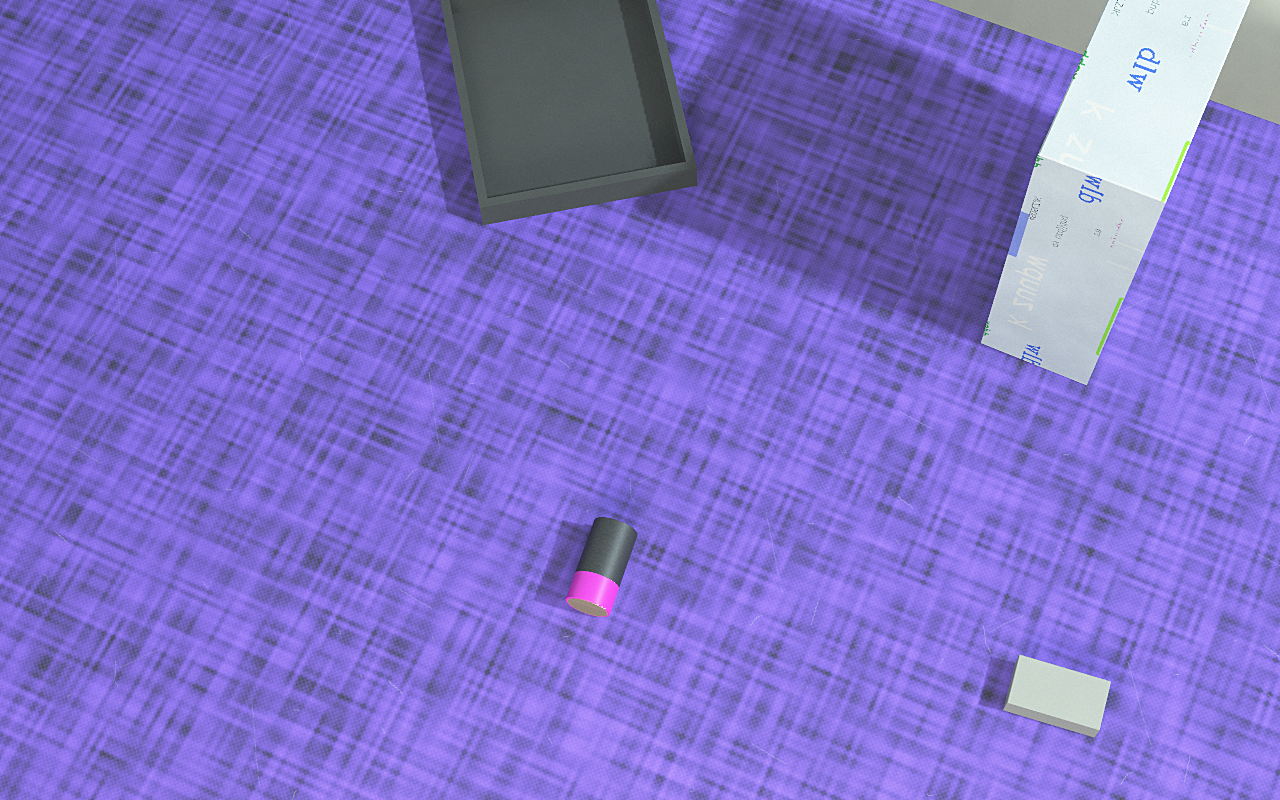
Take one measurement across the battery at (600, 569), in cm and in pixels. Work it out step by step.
Physical size ~ 5.4 cm
Opposite edges: (585, 612), (618, 520)
Size in pixels = sqrt((618 - 585)**2 + (612 - 520)**2) = 98 px
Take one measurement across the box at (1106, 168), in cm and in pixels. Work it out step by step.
Physical size ~ 6.5 cm
Opposite edges: (1044, 142), (1168, 194)
Size in pixels = sqrt((1168 - 1044)**2 + (194 - 142)**2) = 134 px
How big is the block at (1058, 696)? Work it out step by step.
Physical size ~ 5.1 cm
Opposite edges: (1010, 682), (1103, 709)
Size in pixels = sqrt((1103 - 1010)**2 + (709 - 682)**2) = 97 px
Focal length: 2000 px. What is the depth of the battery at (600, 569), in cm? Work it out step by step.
Depth = focal length * physical size / size in pixels = 2000 * 5.4 / 98 = 110.2 cm
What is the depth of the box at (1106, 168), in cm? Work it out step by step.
Depth = focal length * physical size / size in pixels = 2000 * 6.5 / 134 = 97.0 cm
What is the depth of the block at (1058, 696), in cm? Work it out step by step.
Depth = focal length * physical size / size in pixels = 2000 * 5.1 / 97 = 105.2 cm
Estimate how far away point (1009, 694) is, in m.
1.077
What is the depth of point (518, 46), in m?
1.270
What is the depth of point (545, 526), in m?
1.140
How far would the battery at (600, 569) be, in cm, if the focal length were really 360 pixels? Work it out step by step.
Depth = focal length * physical size / size in pixels = 360 * 5.4 / 98 = 19.8 cm
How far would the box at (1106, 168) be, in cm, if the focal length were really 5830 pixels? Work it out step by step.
Depth = focal length * physical size / size in pixels = 5830 * 6.5 / 134 = 282.8 cm
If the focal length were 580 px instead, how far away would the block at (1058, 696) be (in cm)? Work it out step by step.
Depth = focal length * physical size / size in pixels = 580 * 5.1 / 97 = 30.5 cm
